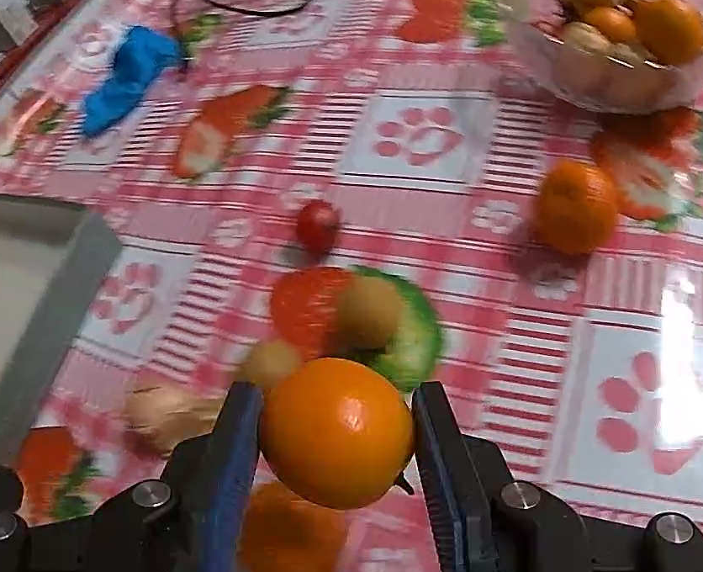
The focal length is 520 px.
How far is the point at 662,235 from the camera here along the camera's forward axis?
0.19 metres

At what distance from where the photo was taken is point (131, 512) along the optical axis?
7.0cm

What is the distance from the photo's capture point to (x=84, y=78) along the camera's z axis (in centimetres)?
42.7

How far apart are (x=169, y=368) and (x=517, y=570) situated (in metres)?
0.19

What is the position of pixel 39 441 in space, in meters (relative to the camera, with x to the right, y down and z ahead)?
(-0.160, 0.082, 0.226)

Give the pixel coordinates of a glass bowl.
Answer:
[616, 88]

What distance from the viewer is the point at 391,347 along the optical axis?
0.659 ft

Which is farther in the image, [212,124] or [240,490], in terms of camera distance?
[212,124]

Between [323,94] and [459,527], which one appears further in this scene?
[323,94]

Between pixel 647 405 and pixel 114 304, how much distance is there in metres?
0.26

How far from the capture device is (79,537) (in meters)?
0.07

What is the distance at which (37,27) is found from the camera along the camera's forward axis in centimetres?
147.2

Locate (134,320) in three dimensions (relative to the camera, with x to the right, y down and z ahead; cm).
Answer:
(-11.0, 1.8, 24.8)

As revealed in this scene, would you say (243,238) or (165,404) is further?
(243,238)

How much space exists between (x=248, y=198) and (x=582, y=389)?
0.19 metres

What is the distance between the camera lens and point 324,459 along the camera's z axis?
3.86 inches

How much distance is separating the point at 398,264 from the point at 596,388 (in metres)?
0.10

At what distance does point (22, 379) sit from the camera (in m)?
0.22
